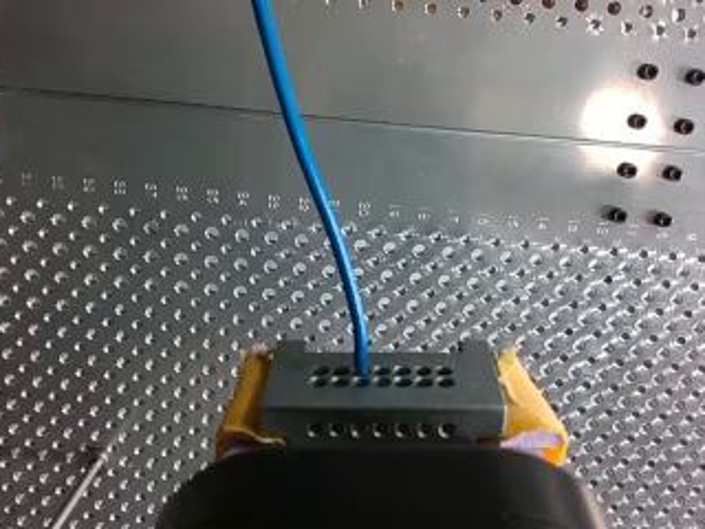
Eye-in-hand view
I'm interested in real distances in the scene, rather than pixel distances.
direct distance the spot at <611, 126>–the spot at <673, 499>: 289 mm
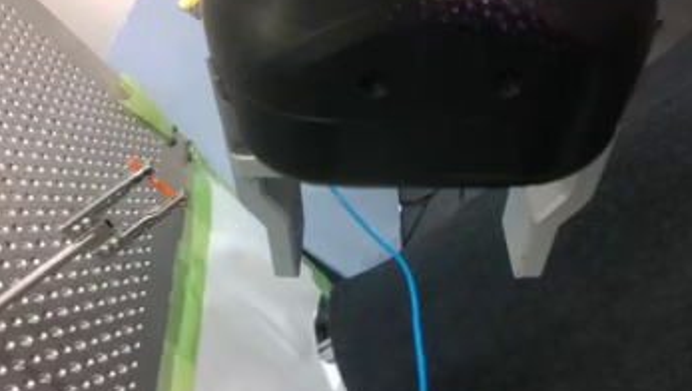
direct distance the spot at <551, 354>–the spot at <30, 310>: 603 mm
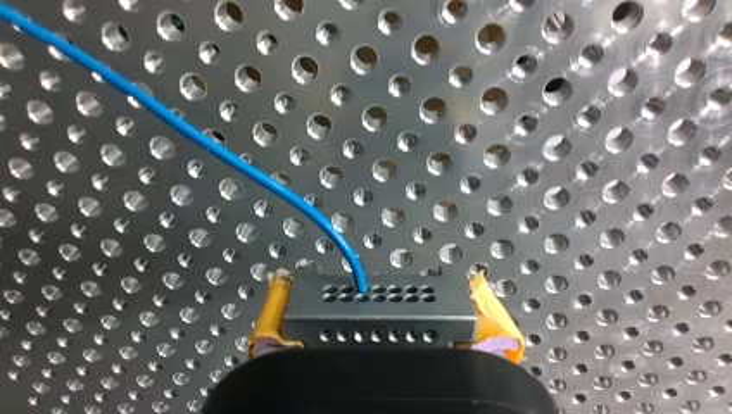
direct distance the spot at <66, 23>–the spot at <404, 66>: 112 mm
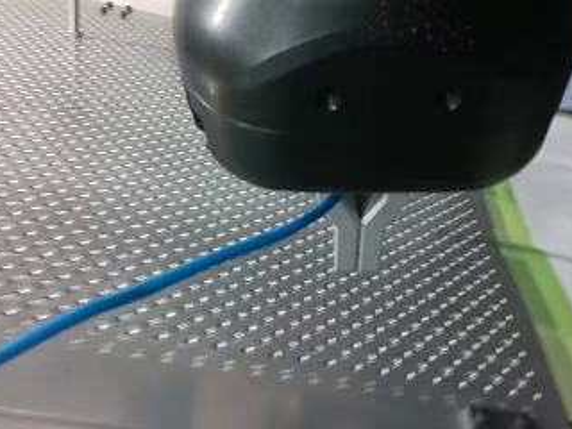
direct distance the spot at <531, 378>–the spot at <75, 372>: 329 mm
